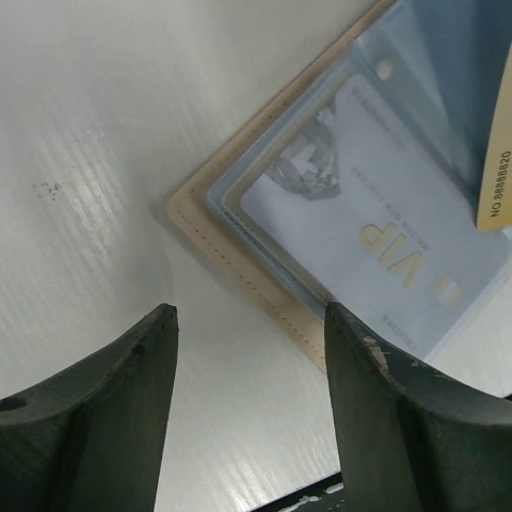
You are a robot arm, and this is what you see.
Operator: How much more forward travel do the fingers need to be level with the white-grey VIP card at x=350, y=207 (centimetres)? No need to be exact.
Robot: 2 cm
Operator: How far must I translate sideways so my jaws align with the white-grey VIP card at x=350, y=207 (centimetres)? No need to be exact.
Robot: right: 3 cm
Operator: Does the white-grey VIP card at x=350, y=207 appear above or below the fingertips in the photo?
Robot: above
